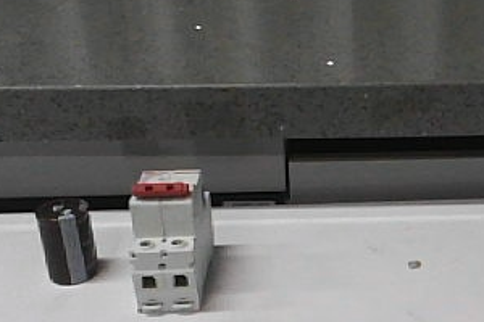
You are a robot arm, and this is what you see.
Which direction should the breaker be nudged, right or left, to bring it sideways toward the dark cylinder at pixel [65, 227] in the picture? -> left
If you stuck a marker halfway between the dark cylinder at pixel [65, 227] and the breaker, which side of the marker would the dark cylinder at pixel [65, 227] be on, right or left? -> left
